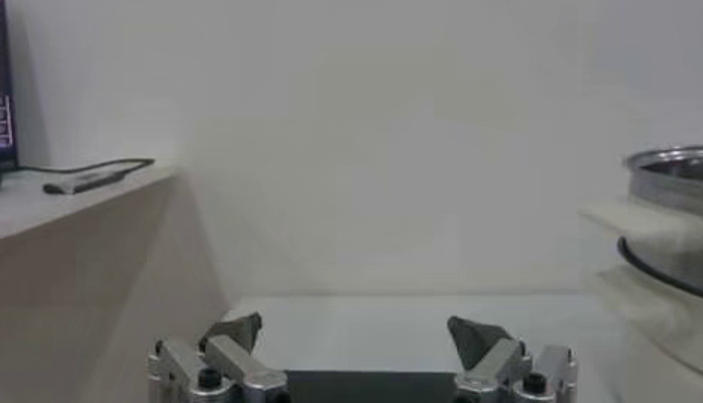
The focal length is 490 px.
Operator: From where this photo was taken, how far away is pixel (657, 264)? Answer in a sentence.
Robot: Pixel (657, 264) lies at roughly 37 cm from the camera.
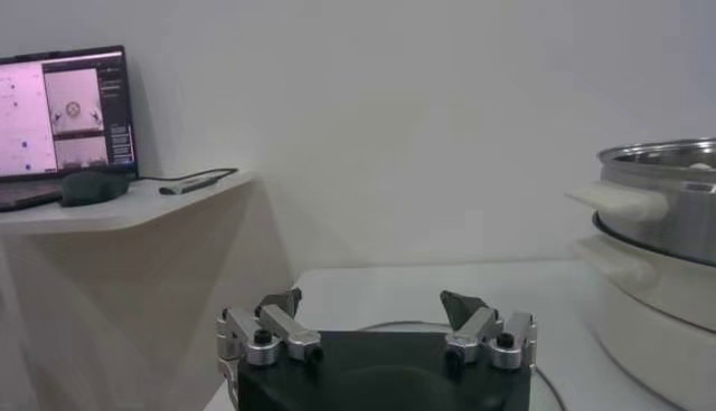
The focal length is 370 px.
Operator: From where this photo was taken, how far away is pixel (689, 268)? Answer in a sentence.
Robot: Pixel (689, 268) lies at roughly 30 cm from the camera.
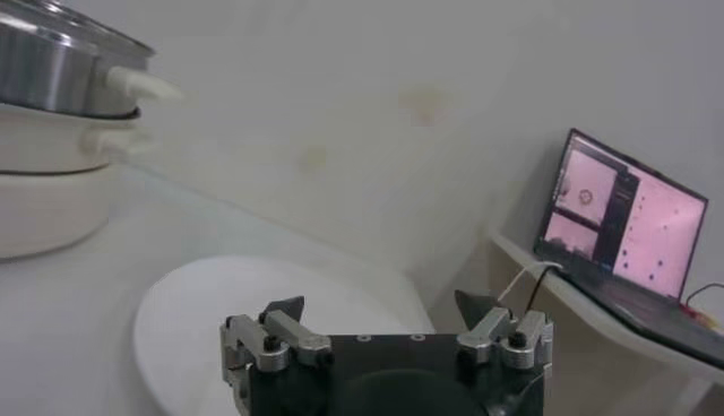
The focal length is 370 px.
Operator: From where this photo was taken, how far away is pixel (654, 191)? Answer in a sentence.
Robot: Pixel (654, 191) lies at roughly 75 cm from the camera.
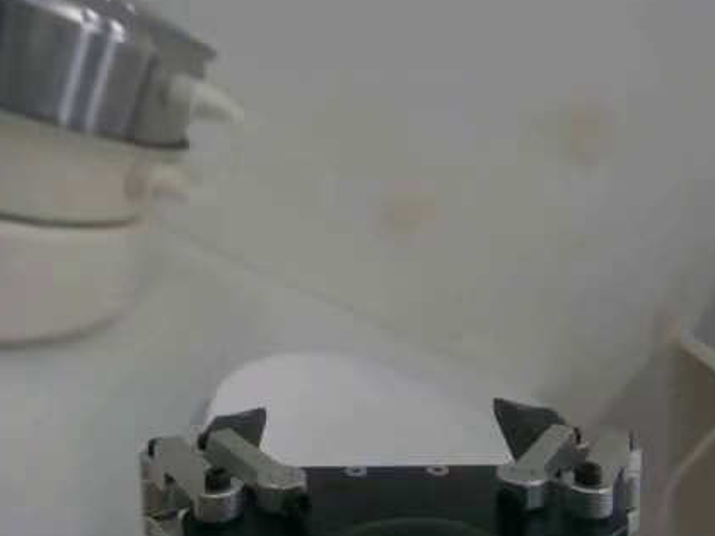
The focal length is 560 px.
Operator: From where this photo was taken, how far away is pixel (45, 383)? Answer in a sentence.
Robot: Pixel (45, 383) lies at roughly 34 cm from the camera.
